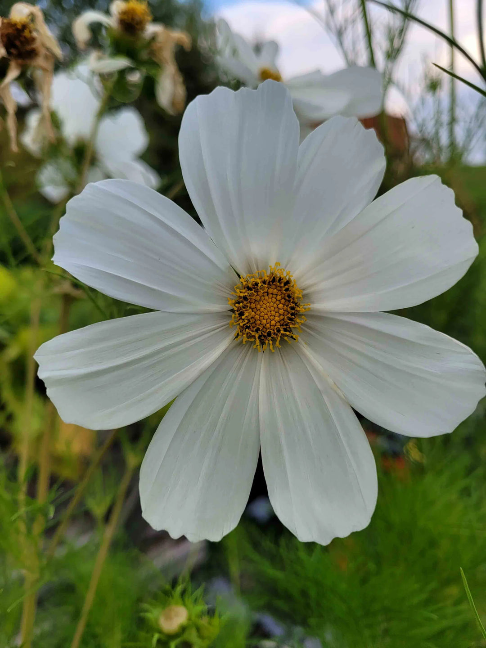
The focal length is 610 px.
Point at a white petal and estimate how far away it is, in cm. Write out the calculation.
Pixel: (128, 366)
Edge pixels: (48, 391), (233, 333)
Apparent size = sqrt((233 - 48)^2 + (391 - 333)^2) = 194 px
True size ≈ 3.2 cm
Distance from the camera = focal length * true size / apparent size = 610 * 3.2 / 194 = 10.1 cm
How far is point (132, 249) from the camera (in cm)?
9.7
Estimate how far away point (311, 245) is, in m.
0.103
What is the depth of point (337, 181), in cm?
9.7
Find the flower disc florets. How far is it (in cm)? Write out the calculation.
Pixel: (267, 308)
Edge pixels: (258, 350), (278, 263)
Apparent size = sqrt((278 - 258)^2 + (350 - 263)^2) = 89 px
True size ≈ 1.6 cm
Distance from the camera = focal length * true size / apparent size = 610 * 1.6 / 89 = 11.0 cm
